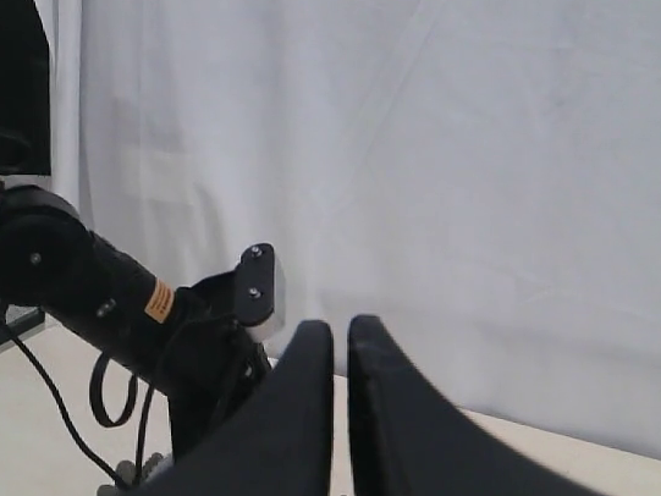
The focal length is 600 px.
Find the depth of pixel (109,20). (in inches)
32.3 inches
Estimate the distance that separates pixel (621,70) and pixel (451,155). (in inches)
7.4 inches
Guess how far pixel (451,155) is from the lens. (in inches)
27.4 inches
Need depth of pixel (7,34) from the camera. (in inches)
42.0 inches
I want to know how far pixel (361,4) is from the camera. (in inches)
27.2 inches
